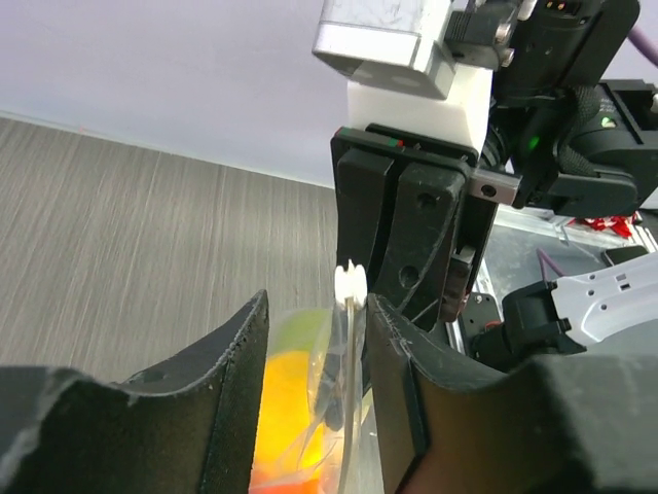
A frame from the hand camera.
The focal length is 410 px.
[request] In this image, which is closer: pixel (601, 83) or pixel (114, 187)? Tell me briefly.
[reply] It looks like pixel (601, 83) is nearer.
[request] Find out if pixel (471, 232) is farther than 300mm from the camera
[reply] no
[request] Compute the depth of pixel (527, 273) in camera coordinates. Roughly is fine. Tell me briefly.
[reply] 676mm, roughly.
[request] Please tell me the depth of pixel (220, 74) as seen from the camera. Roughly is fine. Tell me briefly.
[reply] About 509mm from the camera.
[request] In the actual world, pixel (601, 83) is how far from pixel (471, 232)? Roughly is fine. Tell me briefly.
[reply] Close to 145mm.
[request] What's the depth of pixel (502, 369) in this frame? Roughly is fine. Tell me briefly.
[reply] Roughly 496mm.
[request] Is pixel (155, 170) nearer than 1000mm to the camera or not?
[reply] yes
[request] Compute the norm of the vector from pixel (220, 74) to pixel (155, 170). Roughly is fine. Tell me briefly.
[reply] roughly 151mm
